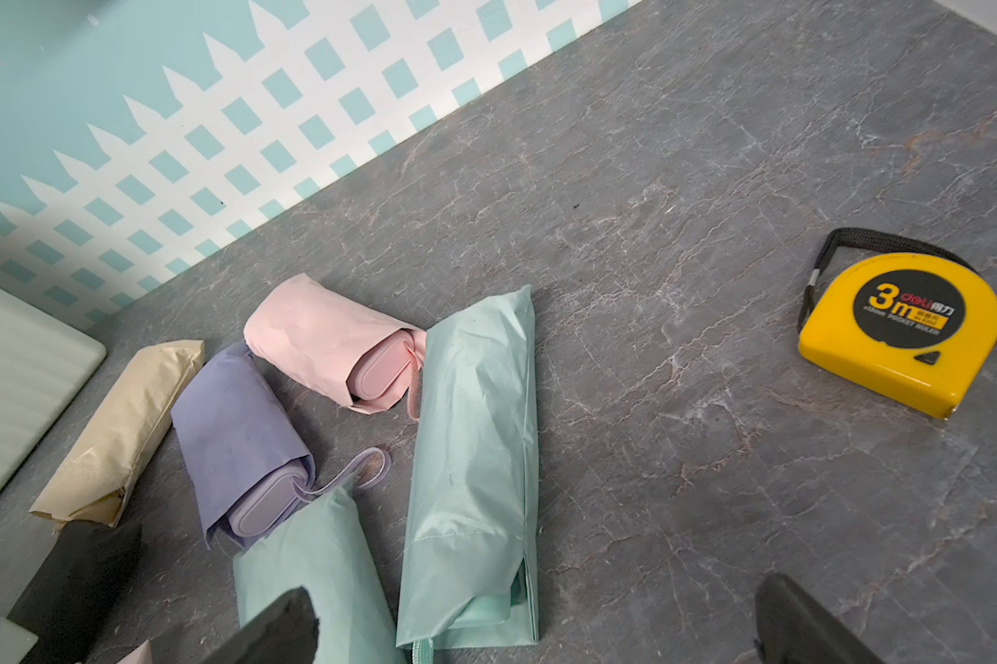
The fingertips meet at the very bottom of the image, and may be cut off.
The Euclidean distance from the gripper fingertips to the yellow tape measure is 0.184 m.
